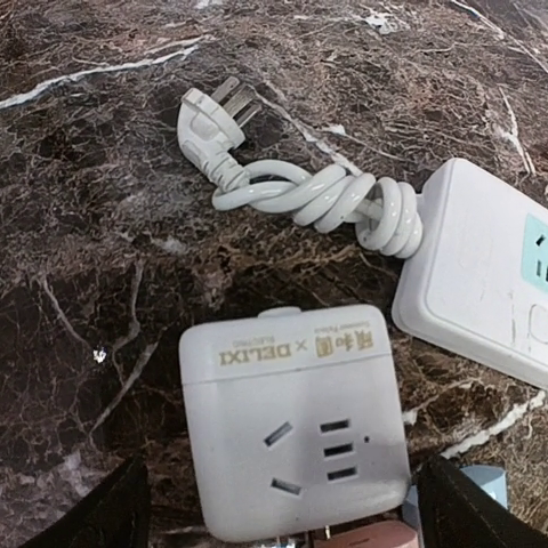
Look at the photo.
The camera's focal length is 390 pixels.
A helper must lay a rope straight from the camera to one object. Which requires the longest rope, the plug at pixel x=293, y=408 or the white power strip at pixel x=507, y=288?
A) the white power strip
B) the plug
A) the white power strip
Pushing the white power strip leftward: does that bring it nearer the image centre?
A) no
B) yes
B) yes
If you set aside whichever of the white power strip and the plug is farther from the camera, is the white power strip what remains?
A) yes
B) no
B) no
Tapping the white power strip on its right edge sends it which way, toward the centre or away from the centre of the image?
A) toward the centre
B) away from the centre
A) toward the centre
